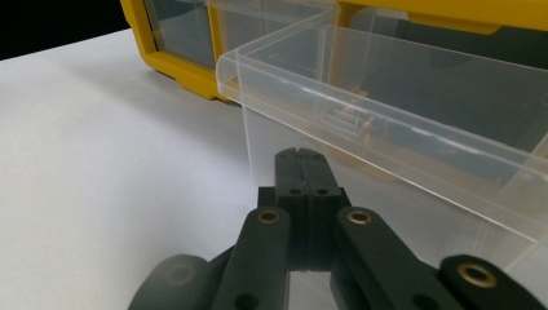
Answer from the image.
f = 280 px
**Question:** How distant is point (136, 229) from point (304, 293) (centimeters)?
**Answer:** Around 10.7 cm, point to point.

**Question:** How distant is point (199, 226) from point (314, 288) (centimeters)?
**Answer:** Around 7.7 cm, point to point.

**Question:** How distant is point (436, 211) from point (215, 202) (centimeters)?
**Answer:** Around 14.3 cm, point to point.

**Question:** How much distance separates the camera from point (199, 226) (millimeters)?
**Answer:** That's 172 mm.

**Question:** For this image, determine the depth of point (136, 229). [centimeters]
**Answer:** Roughly 17.1 cm.

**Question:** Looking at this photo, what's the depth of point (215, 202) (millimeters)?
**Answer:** Its depth is about 187 mm.

